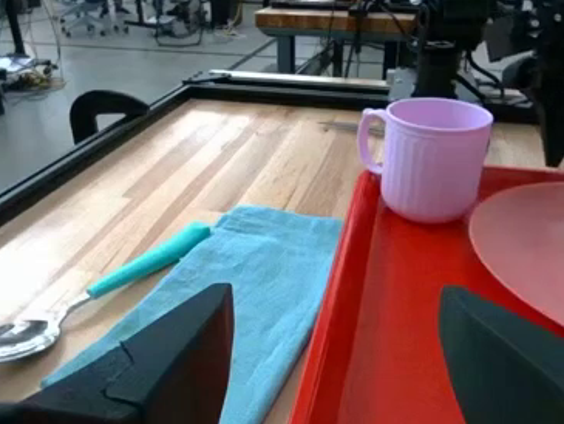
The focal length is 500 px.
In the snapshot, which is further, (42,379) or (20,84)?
(20,84)

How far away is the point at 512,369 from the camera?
0.249 ft

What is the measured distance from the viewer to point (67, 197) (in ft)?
1.58

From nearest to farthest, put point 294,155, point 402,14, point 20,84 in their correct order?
point 294,155 → point 402,14 → point 20,84

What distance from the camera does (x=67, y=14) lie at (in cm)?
503.1

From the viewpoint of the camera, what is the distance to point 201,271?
1.205ft

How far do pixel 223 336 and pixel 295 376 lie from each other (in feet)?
0.68

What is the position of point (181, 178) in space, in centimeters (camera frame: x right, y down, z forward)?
(-10.3, -3.4, 51.9)

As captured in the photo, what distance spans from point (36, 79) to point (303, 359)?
13.737 feet

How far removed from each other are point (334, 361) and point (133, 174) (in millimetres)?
331

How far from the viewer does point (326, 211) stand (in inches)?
18.01

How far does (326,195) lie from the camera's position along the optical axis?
484 millimetres

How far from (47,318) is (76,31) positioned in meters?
5.52

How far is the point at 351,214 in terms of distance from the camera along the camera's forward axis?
1.341ft

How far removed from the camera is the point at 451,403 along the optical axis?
265mm

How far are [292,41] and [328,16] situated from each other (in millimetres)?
163

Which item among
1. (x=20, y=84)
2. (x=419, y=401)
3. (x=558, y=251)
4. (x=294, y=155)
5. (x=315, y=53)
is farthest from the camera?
(x=20, y=84)

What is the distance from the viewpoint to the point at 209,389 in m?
0.09

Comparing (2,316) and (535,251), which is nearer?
(2,316)

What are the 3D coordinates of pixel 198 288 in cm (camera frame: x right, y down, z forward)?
(-5.8, 5.4, 35.0)

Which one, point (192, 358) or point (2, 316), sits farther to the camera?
point (2, 316)

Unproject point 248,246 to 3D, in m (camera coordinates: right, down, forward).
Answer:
(-0.027, 0.028, 0.397)

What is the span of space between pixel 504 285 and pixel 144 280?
25.1 centimetres
